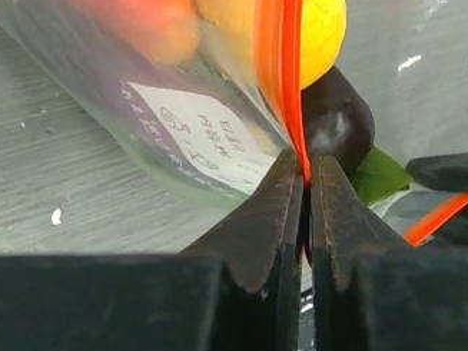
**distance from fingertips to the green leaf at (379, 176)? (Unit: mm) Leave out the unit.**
94

